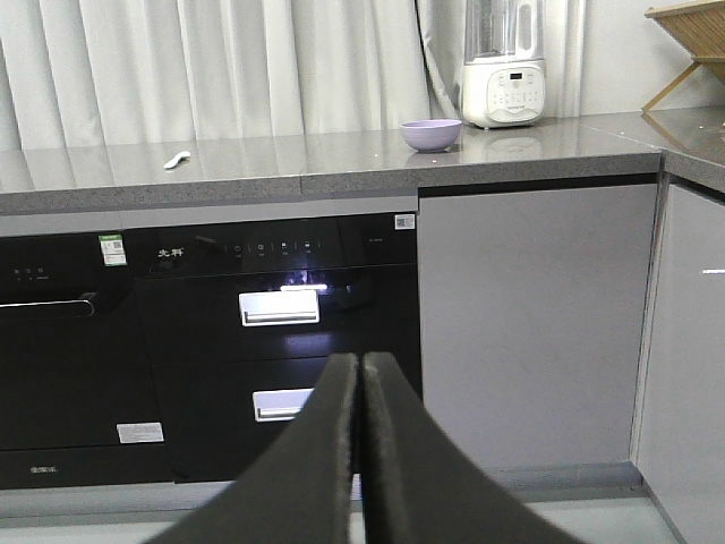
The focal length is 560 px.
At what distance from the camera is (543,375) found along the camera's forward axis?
1.247m

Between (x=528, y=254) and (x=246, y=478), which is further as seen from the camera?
(x=528, y=254)

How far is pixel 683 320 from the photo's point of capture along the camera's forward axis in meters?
1.053

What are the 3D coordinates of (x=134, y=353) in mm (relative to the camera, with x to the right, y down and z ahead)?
(-493, 214, 1232)

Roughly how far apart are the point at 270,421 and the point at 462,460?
1.286 m

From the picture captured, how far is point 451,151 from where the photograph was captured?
1.233 m

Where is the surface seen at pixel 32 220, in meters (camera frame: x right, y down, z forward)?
(-0.653, -0.067, 1.131)

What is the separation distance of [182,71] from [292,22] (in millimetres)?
356

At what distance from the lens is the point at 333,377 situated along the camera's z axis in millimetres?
104

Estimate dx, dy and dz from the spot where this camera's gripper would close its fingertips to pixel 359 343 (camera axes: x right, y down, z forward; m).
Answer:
(-0.006, 0.165, 1.106)

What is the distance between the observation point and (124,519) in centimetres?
139.8

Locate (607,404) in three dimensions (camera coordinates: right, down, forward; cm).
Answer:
(54.4, 33.4, 127.1)

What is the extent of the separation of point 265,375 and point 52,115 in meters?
1.078

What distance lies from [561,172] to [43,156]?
1.338m

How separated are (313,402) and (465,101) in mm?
1570

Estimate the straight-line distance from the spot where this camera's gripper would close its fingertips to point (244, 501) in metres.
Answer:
0.056

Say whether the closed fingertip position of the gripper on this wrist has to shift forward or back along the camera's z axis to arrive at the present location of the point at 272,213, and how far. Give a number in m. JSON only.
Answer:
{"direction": "forward", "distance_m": 1.003}

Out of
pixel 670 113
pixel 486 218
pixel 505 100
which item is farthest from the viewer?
pixel 670 113

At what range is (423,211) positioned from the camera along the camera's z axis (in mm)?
1121

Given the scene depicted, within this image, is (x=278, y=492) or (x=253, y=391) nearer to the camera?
(x=278, y=492)

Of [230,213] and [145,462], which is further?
[145,462]

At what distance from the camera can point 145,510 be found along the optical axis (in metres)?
1.394

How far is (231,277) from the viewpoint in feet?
3.851

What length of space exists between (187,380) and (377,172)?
2.054ft

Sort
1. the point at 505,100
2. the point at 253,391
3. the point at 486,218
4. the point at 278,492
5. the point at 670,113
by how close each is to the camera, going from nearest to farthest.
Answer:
the point at 278,492 → the point at 486,218 → the point at 253,391 → the point at 505,100 → the point at 670,113

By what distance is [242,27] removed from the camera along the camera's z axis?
1.598 m

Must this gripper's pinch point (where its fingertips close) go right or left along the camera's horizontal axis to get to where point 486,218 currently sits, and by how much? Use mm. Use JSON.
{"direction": "right", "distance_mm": 245}
